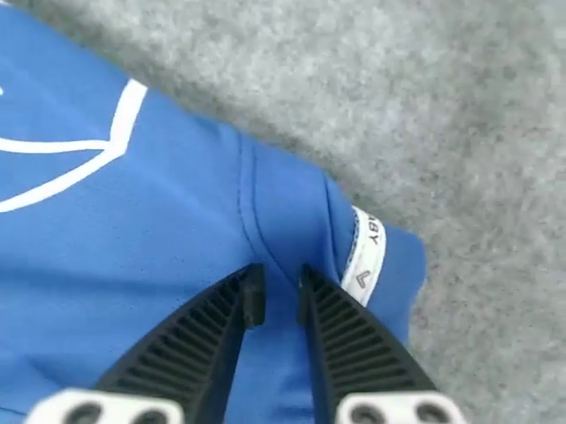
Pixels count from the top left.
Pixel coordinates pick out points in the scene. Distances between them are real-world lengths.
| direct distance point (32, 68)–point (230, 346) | 89 mm |
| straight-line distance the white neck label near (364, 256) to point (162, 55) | 85 mm |
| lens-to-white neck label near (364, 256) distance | 123 mm |
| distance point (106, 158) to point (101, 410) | 68 mm |
